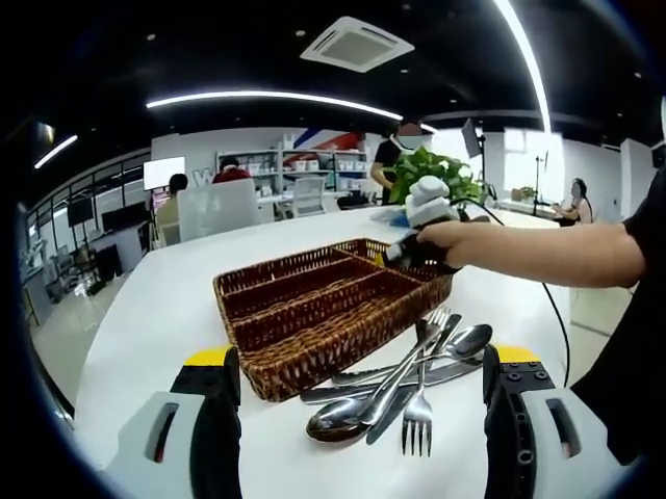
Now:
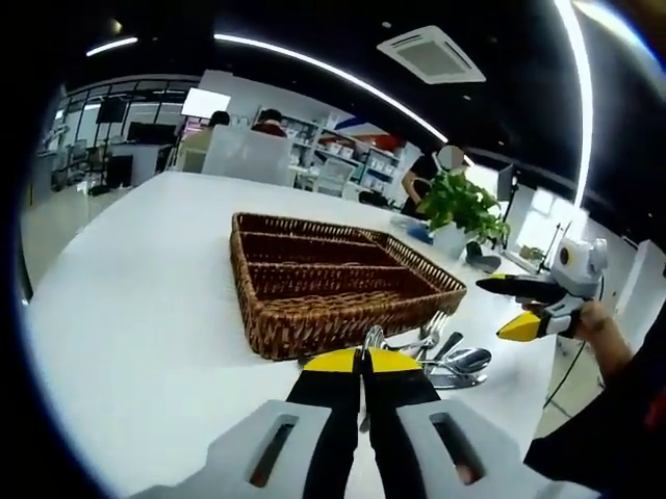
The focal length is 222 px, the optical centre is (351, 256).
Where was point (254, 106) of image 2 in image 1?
[210, 155]
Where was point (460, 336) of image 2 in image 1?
[458, 317]
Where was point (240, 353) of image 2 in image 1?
[251, 403]
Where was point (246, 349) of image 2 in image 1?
[254, 399]
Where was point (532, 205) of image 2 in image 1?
[506, 147]
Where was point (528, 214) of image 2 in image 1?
[505, 157]
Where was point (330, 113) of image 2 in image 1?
[284, 135]
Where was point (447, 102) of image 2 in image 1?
[388, 82]
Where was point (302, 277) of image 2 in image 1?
[284, 319]
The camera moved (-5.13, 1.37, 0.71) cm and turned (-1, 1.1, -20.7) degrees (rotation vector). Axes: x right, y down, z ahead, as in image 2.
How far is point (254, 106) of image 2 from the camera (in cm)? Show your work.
Match in image 1: (210, 155)
Lens distortion: too large to triangulate
Estimated depth ≈ 368.5 cm
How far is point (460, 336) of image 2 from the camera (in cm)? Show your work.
Match in image 1: (458, 317)
Lens distortion: too large to triangulate
Estimated depth ≈ 28.9 cm
